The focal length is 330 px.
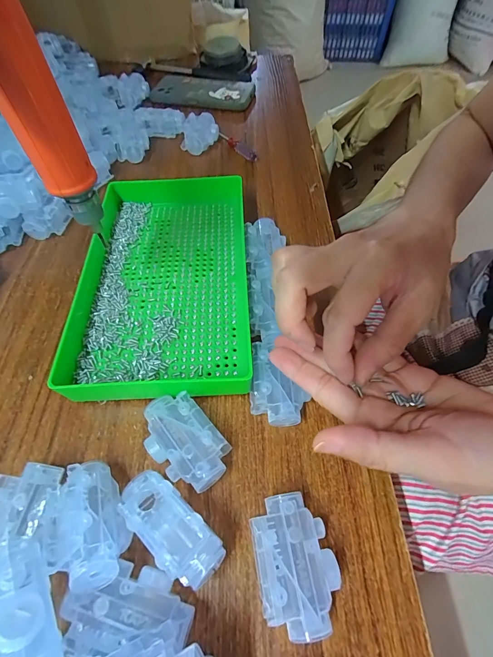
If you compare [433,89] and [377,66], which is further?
[377,66]

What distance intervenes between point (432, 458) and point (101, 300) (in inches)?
11.07

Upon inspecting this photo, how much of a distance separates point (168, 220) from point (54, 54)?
1.388 feet

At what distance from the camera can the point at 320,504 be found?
0.23 meters

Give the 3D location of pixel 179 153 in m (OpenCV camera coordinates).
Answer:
(-0.092, -0.242, 0.454)

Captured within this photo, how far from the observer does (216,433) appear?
22.7cm

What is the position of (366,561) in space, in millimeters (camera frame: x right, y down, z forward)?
(76, 148, 209)

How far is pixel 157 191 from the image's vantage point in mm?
370

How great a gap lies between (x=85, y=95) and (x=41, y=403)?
46.7 centimetres

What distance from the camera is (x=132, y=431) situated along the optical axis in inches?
10.08

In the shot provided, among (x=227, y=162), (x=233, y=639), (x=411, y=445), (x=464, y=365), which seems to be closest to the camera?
(x=411, y=445)

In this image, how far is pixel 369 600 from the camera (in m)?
0.20

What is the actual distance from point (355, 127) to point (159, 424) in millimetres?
792

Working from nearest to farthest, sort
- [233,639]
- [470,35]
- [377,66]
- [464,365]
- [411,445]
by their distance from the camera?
[411,445] → [233,639] → [464,365] → [470,35] → [377,66]

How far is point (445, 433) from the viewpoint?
16.2 centimetres

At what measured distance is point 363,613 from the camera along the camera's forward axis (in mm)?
195

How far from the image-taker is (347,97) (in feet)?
6.76

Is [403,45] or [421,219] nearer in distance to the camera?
[421,219]

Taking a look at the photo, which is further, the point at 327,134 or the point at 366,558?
the point at 327,134

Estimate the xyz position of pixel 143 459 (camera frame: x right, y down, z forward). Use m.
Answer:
(-0.077, 0.097, 0.244)

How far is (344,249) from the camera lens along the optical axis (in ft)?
0.63

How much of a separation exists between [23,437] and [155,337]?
12.4cm

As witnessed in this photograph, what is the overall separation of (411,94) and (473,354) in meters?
0.58
